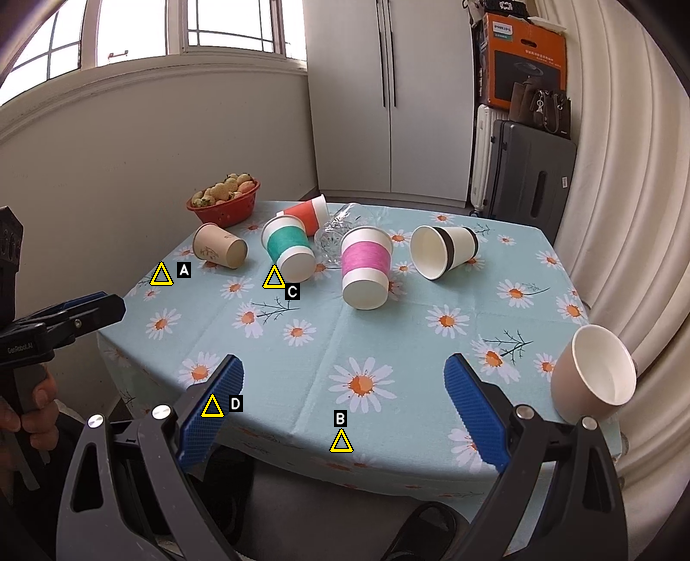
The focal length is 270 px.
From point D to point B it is 6.5 in.
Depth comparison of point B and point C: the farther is point C.
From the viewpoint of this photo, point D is 3.2 in away.
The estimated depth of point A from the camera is 17.3 in.
